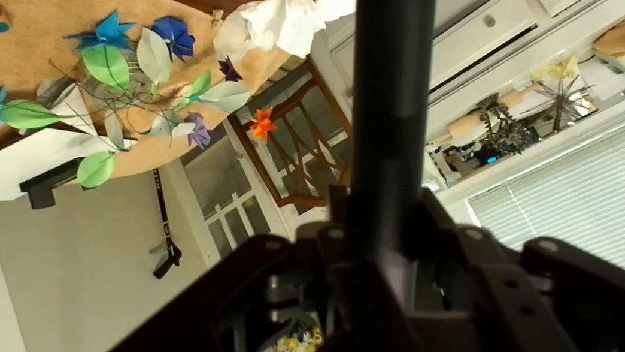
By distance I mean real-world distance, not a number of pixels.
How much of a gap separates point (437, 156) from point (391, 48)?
2036mm

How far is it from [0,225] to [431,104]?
170.4cm

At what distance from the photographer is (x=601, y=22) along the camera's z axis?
4.419ft

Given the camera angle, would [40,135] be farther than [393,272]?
Yes

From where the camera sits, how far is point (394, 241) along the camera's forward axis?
144mm

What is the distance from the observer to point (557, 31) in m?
1.406

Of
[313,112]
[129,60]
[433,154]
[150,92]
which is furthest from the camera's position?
[433,154]

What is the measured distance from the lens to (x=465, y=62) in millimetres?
1472

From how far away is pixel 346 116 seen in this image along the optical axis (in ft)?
5.473

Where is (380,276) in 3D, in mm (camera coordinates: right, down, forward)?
(15, 22, 100)

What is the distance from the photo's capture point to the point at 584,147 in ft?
5.698

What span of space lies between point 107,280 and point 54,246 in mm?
262

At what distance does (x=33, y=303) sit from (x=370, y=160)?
1902 mm

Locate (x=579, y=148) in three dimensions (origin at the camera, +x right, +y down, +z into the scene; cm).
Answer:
(103.6, -10.8, 174.2)

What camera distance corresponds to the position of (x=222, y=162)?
2311 mm

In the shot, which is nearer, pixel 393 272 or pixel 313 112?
pixel 393 272

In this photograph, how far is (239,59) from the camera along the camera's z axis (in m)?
0.655
